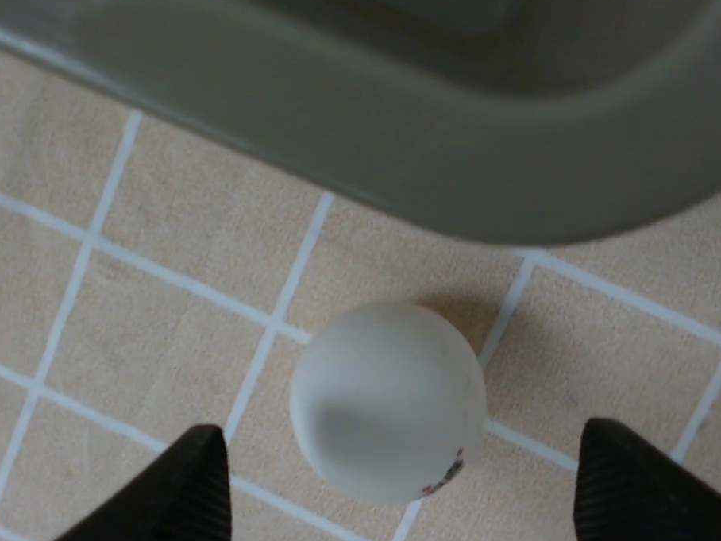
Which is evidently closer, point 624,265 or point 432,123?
point 432,123

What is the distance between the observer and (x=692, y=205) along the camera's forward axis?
69 mm

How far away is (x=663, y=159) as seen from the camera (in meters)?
0.069

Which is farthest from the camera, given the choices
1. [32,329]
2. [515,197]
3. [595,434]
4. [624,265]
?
[32,329]

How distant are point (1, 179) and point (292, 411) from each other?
9.5 centimetres

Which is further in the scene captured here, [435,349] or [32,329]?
[32,329]

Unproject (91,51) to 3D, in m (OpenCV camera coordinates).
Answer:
(-0.027, -0.022, 0.075)

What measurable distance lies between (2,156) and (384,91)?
0.137 metres

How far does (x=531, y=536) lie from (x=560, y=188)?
12.2 centimetres

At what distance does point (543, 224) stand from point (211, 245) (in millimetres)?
113

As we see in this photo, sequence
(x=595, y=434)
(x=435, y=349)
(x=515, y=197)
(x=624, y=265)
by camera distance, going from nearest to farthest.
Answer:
(x=515, y=197), (x=595, y=434), (x=435, y=349), (x=624, y=265)

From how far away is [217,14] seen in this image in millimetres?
73

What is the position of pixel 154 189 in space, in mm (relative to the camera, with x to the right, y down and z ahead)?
(-48, -19, 172)

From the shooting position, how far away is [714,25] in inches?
2.64

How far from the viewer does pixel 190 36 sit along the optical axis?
74 mm

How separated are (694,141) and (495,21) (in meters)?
0.096

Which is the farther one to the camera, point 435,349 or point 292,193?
point 292,193

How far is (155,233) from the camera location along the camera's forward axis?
0.567 ft

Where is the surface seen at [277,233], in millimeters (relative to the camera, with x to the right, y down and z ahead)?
(-19, -9, 169)

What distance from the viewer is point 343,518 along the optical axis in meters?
0.174

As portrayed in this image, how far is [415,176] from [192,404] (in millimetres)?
121

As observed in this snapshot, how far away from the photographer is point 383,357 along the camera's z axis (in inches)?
5.24

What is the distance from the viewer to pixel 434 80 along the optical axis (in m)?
0.072
